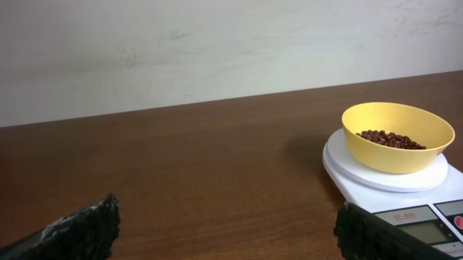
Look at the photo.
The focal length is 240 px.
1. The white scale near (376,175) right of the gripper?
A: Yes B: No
A
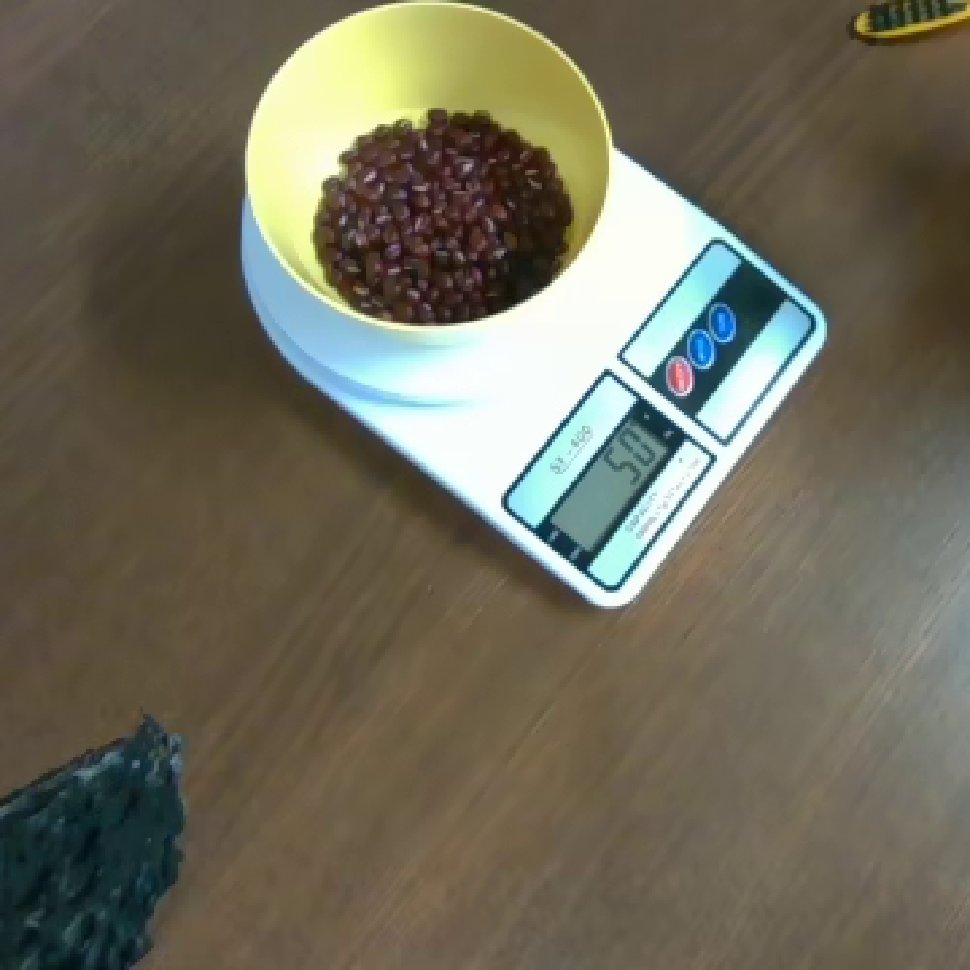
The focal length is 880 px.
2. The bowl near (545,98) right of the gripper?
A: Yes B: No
B
